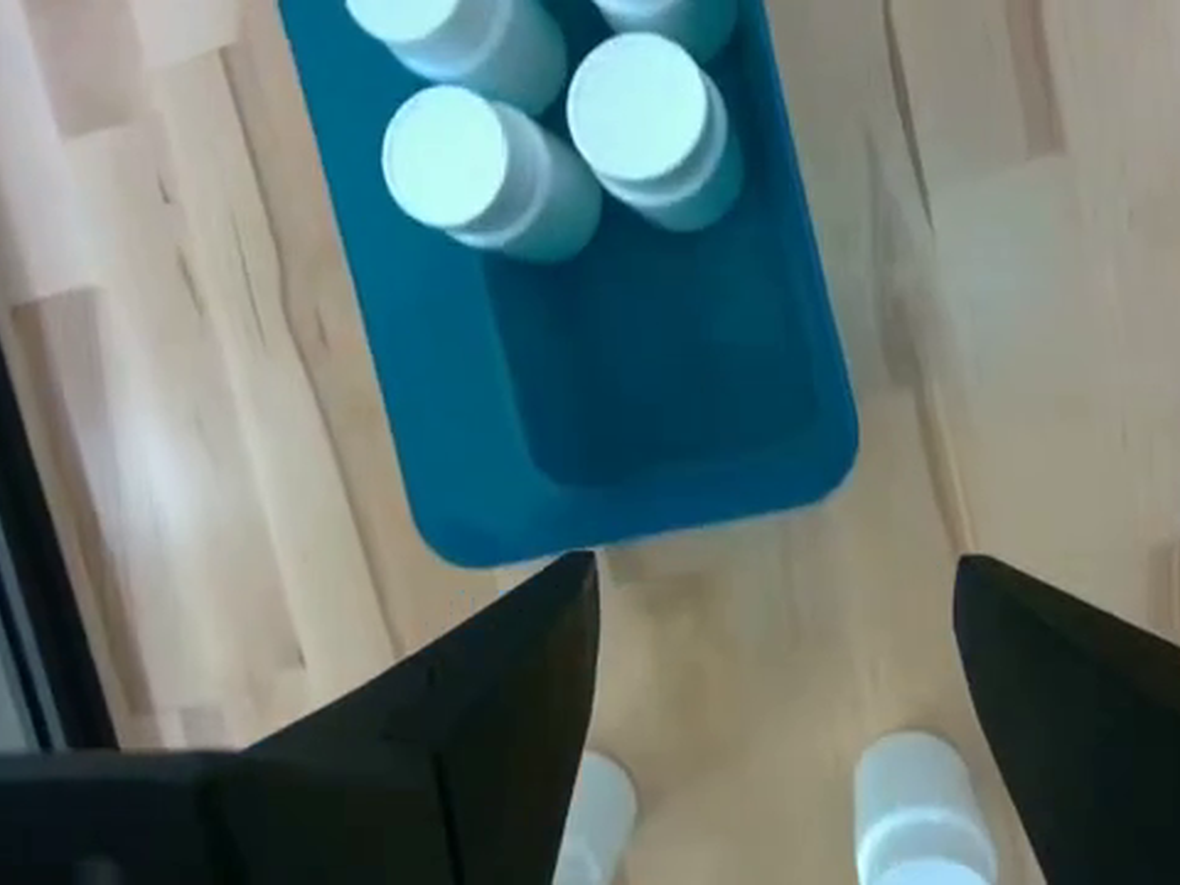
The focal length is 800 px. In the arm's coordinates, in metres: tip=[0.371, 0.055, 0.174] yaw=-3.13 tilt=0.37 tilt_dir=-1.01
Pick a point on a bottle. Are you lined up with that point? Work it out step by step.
Bottle: at (485, 175)
Going straight down, the gripper lands at: (836, 491)
Error right in the image ≈ -0.085 m
Error up in the image ≈ 0.087 m
Image right, in the arm's axes = (cos(yaw), sin(yaw)) = (cos(-3.13), sin(-3.13)) = (-1.000, -0.012)
Image up, in the arm's axes = (-sin(yaw), cos(yaw)) = (0.012, -1.000)
Move = error right × image right + error up × image up = -0.085 × (-1.000, -0.012) + 0.087 × (0.012, -1.000) = (0.086, -0.086) m
New position = tip + move = (0.371, 0.055) + (0.086, -0.086) = (0.457, -0.031) m
Length of the move = √(0.086² + (-0.086)²) = 0.122 m
Lined up (within 0.02 m)? 0.122 ≥ 0.02, so no
